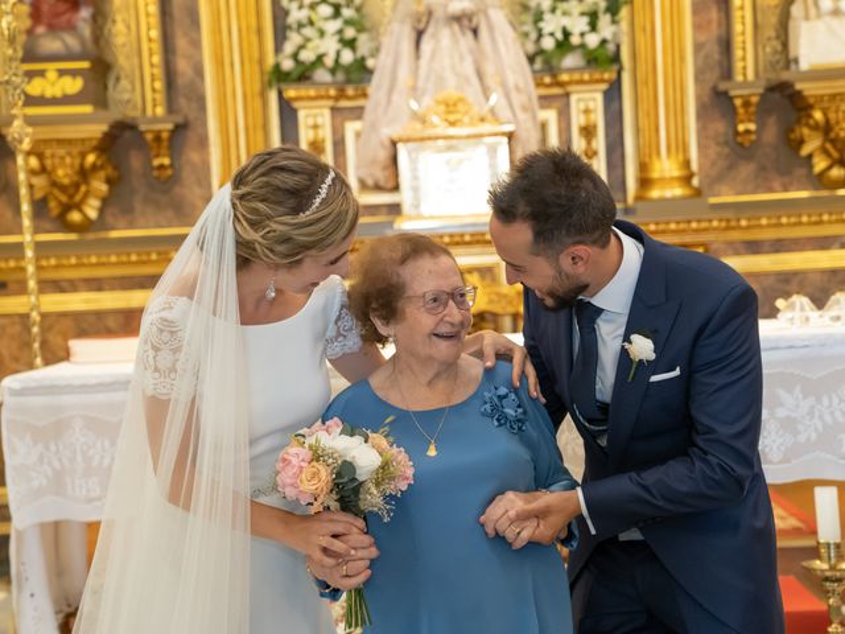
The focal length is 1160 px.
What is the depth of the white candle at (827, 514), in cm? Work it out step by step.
Opposite edges: (825, 485), (830, 543)
Real size ≈ 18.6 cm
Apparent size = sqrt((830 - 825)^2 + (543 - 485)^2) = 58 px
Depth = focal length * real size / apparent size = 1160 * 18.6 / 58 = 372.0 cm
